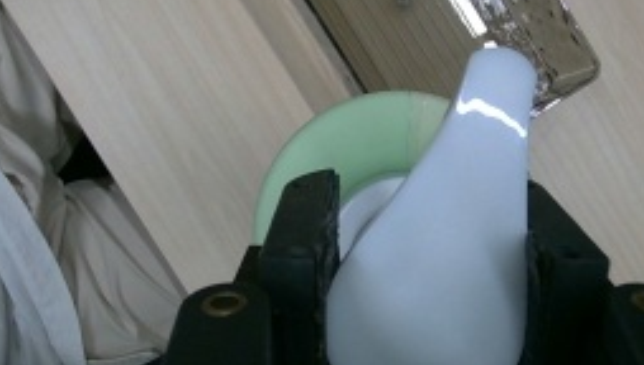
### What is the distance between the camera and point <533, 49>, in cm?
About 44.9 centimetres

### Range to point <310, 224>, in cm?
About 8.8 centimetres

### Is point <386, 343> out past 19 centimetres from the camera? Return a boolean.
False

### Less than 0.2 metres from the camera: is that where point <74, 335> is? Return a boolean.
False

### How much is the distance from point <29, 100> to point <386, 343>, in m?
About 0.510 metres

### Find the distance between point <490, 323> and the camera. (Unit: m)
About 0.084 metres

